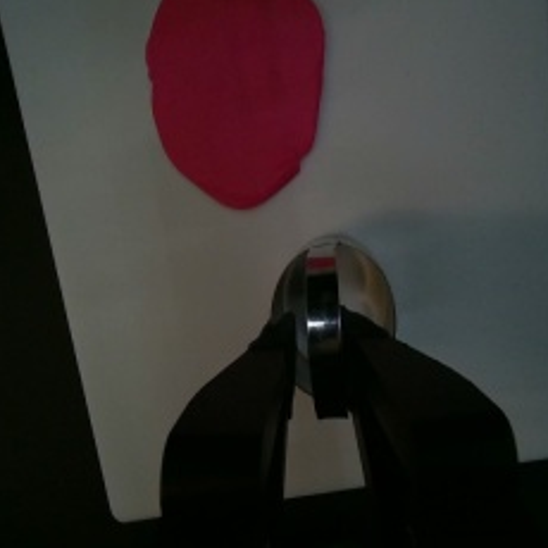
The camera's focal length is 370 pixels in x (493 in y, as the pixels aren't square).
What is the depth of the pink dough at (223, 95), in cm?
20.4
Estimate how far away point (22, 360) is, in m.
0.240
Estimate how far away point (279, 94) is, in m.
0.195
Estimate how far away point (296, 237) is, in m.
0.206
